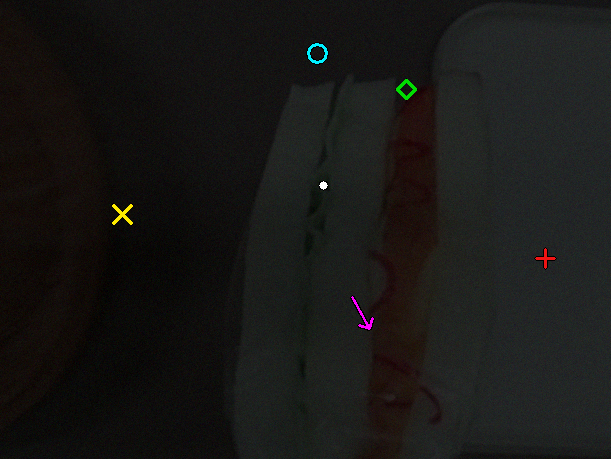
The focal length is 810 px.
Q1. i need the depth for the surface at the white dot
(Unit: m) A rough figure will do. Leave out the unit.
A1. 0.15

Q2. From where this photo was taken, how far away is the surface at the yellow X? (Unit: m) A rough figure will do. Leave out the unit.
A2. 0.50

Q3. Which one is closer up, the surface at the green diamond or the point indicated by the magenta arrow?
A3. point indicated by the magenta arrow

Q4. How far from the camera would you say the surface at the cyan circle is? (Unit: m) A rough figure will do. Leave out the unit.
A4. 0.47

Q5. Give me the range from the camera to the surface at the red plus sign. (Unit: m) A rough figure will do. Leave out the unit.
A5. 0.47

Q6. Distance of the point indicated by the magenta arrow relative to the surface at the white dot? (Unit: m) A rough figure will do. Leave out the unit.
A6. 0.03

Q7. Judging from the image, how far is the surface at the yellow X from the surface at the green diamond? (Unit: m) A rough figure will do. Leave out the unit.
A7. 0.18

